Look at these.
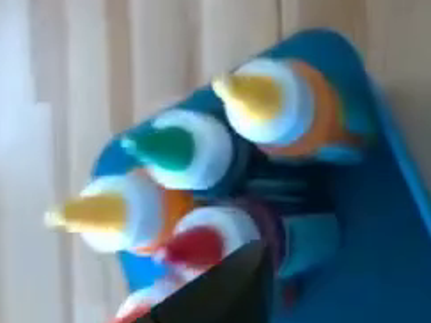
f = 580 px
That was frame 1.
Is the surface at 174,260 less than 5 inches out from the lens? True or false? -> false
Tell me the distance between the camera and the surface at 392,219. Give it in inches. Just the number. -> 9.8
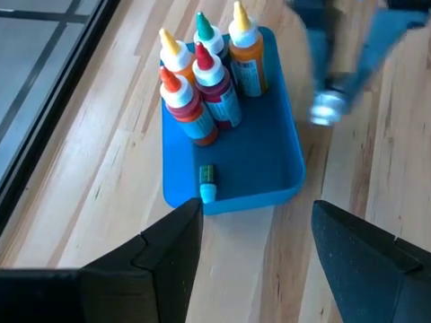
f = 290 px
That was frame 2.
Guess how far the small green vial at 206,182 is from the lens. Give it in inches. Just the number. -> 12.1
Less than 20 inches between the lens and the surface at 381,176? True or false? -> true
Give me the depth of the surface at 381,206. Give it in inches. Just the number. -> 10.6
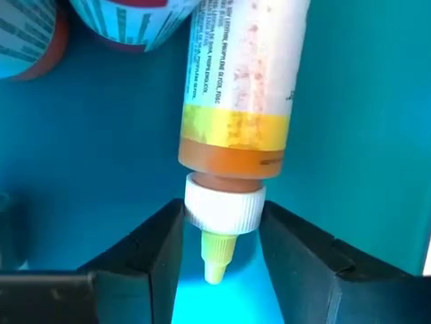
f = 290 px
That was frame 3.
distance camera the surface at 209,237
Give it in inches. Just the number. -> 3.7
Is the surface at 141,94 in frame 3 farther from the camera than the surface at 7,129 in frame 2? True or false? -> false
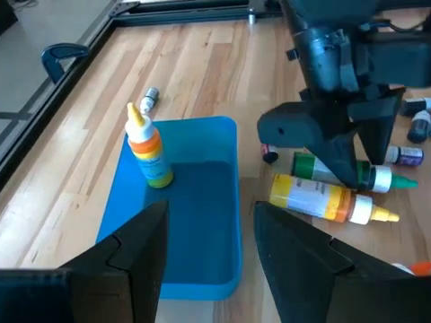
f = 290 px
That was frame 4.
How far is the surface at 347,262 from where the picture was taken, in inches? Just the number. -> 2.6
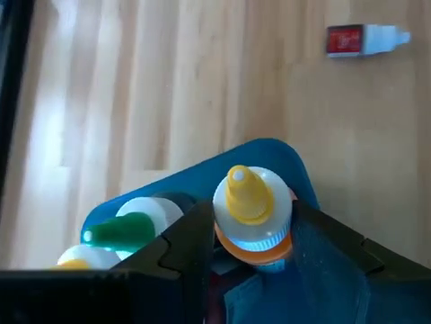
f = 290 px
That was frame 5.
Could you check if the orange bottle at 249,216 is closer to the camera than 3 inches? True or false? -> false
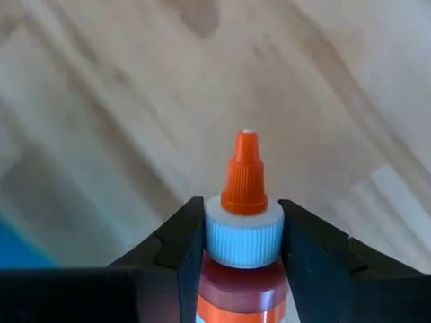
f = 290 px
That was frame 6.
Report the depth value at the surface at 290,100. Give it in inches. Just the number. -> 5.1
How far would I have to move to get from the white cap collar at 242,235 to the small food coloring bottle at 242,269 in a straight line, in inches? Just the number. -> 0.5
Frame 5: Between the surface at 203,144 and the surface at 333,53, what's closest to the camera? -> surface at 333,53
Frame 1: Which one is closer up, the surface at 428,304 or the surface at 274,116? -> surface at 274,116
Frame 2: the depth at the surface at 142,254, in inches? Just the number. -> 2.6
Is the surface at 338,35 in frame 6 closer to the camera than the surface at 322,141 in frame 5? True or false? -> true
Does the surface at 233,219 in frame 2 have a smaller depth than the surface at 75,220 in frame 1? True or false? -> false
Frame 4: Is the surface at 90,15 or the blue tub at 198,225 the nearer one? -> blue tub at 198,225
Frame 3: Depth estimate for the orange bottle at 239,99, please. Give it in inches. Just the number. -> 3.1
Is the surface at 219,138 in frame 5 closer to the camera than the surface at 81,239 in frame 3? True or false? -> false
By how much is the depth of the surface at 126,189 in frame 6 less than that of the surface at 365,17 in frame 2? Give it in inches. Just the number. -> 7.9
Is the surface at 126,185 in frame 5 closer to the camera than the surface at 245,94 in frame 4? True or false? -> true
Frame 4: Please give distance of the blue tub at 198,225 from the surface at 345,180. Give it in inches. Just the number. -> 6.1
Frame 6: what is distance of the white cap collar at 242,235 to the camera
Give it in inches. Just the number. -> 3.4
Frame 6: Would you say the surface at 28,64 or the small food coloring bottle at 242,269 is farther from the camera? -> surface at 28,64
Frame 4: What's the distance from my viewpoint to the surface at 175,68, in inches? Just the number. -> 20.4
